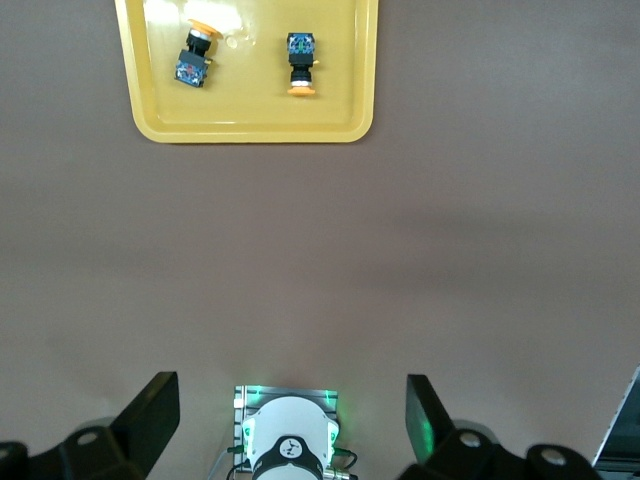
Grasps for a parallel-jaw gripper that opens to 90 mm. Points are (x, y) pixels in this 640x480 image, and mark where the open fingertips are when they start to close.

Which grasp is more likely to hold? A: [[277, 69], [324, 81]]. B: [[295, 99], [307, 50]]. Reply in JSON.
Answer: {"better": "A", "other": "finger_hits_object"}

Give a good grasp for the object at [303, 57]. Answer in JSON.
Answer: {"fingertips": [[283, 65], [320, 65]]}

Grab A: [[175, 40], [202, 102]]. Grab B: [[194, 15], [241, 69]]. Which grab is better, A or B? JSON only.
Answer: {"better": "A", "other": "slips"}

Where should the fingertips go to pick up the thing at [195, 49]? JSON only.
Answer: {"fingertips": [[178, 48], [219, 64]]}

